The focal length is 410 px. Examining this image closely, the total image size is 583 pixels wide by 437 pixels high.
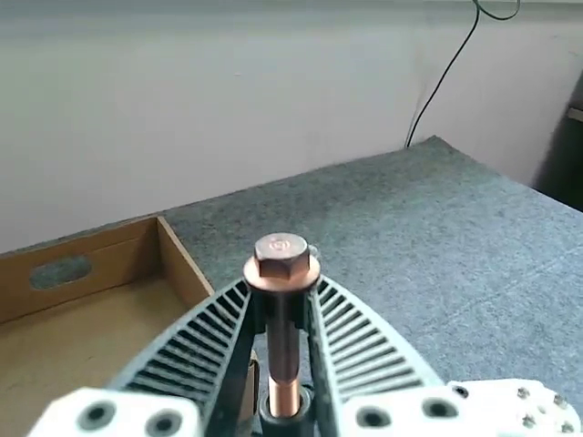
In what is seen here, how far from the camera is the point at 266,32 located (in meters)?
0.456

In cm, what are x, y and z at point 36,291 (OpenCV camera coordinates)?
(-21.5, 6.3, 34.9)

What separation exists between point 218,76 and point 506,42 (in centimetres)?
55.9

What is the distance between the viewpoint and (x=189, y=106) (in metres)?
0.449

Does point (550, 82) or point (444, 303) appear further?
point (550, 82)

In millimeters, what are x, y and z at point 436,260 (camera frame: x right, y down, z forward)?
(165, 48, 464)

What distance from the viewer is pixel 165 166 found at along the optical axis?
46.9cm

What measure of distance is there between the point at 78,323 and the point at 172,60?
26.3 cm

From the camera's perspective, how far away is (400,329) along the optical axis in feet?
1.237

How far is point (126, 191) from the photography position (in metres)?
0.456

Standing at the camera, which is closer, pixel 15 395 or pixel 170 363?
pixel 170 363

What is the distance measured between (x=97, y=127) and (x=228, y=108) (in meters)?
0.142

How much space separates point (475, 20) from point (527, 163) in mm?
527

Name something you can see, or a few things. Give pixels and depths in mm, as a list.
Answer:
- copper bolt (285, 264): 105 mm

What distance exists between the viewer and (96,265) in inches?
14.37

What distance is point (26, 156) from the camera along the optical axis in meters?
0.380

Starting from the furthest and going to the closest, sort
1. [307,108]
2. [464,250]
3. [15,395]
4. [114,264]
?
1. [307,108]
2. [464,250]
3. [114,264]
4. [15,395]

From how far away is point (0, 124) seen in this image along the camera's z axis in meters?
0.354
